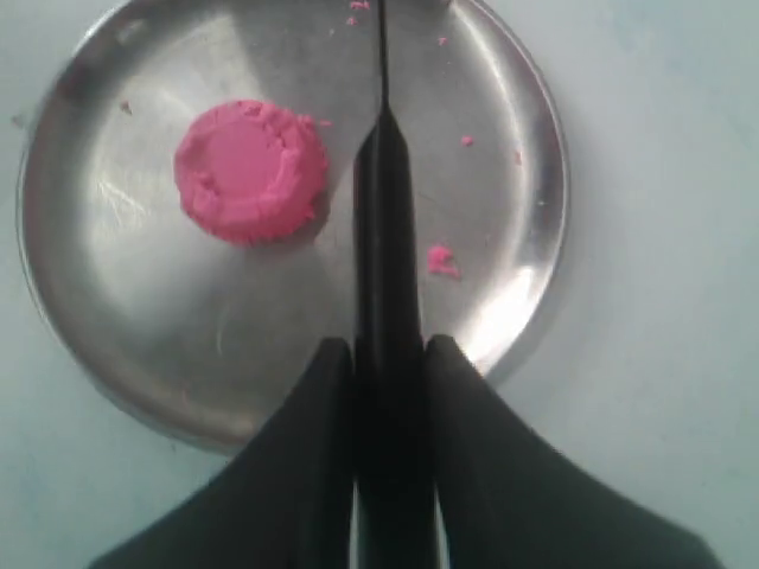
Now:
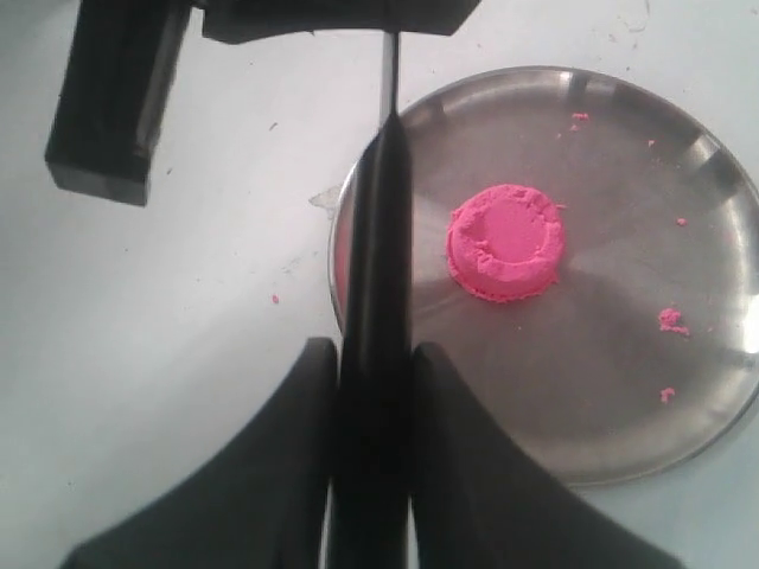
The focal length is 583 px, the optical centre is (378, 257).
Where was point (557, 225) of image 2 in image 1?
[296, 152]
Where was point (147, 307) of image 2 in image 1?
out of view
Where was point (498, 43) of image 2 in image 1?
out of view
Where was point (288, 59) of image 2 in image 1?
out of view
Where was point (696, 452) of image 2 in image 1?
hidden
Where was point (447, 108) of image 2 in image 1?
out of view
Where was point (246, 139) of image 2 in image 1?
out of view
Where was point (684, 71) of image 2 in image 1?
out of view
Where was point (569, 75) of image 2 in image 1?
out of view
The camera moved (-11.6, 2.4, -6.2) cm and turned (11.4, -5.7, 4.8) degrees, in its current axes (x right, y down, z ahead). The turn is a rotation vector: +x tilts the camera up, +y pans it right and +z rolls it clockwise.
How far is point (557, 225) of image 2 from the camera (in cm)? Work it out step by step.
In image 1: (296, 152)
Lens distortion: small
With the camera's turn undone = (296, 152) rotated by (-11.4, 5.7, -4.8) degrees = (352, 274)
Parallax in x = 352 - 557 = -205 px
Pixels from centre = 352 - 378 = -26 px
Depth = (focal length × move right - pixels from centre × move ahead) / parallax = (583 × (-11.6) - (-26) × (-6.2)) / (-205) = (-6762.8 - 161.2) / (-205) = -6924 / (-205) = 33.8 cm
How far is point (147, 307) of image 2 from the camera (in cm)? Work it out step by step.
In image 1: out of view, so can't triangulate
Depth ≈ 38.3 cm
